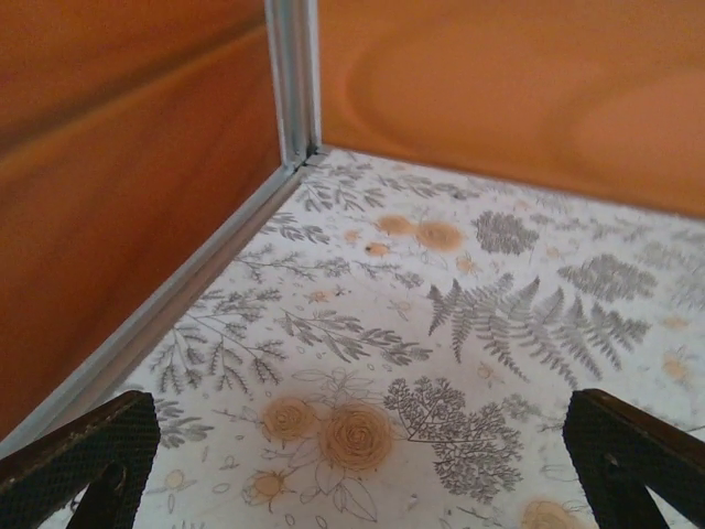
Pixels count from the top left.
Estimate how far from the lens point 19,390 is.
10.9 inches.
Which sits closer to the camera, point 549,436 or point 332,139, in this frame?
Point 549,436.
what's the real distance point 118,389 to point 549,436
10.1 inches.
i need the depth for point 502,120
17.6 inches.
Checking: how far is point 655,411 from my camera right now?
9.9 inches.
how far away is point 209,362 from the camera in this shot
10.9 inches.
